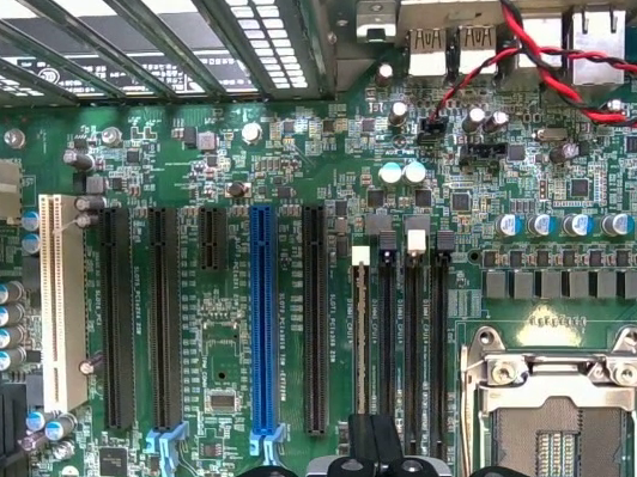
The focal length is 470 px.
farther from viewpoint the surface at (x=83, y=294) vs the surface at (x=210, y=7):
the surface at (x=83, y=294)
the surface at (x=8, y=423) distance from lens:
19.3 centimetres
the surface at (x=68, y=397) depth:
18.8 centimetres
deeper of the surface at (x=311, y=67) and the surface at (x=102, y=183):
the surface at (x=102, y=183)
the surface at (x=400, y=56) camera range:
18.7 centimetres
